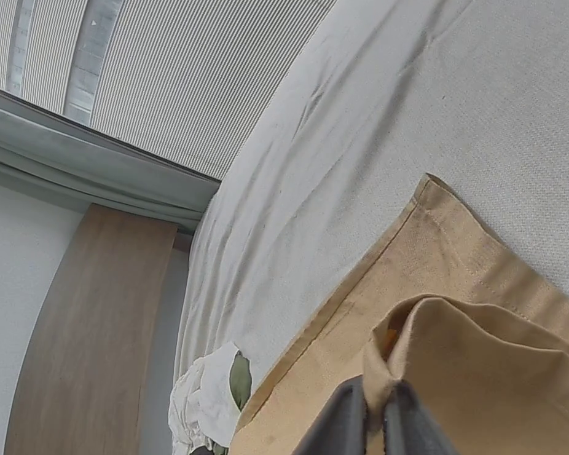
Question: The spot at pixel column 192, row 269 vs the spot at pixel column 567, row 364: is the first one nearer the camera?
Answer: no

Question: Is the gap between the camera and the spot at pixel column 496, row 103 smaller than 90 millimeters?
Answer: no

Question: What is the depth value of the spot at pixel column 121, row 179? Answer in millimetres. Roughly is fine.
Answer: 1229 millimeters

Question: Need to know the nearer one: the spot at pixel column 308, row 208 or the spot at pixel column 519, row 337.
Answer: the spot at pixel column 519, row 337

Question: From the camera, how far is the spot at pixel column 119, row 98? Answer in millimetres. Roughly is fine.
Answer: 1142 millimeters

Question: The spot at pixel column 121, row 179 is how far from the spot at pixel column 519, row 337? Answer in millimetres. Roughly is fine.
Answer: 1363 millimeters

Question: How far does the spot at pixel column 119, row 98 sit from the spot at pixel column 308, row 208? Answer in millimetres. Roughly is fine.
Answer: 1087 millimeters

